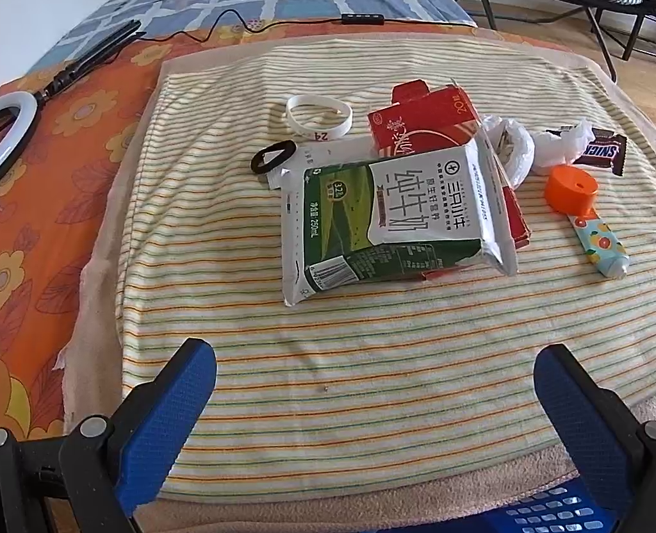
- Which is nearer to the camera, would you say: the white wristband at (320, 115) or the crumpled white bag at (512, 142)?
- Looking at the white wristband at (320, 115) and the crumpled white bag at (512, 142), what sits nearer the lens is the crumpled white bag.
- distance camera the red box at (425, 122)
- The distance between the lens and the red box at (425, 122) is 10.5 inches.
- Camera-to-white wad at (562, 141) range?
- Measured from the camera, the white wad at (562, 141) is 10.9 inches away.
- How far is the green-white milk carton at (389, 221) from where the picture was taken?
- Relative to the camera, the green-white milk carton at (389, 221) sits at a depth of 9.0 inches.
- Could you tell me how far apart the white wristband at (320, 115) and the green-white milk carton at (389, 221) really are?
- A string stretched from the white wristband at (320, 115) to the green-white milk carton at (389, 221) would measure 6.9 inches.
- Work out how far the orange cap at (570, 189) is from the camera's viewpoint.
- The estimated depth of the orange cap at (570, 189) from the camera is 10.4 inches.
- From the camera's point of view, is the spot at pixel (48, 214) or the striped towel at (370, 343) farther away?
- Between the striped towel at (370, 343) and the spot at pixel (48, 214), the more distant from the lens is the spot at pixel (48, 214).
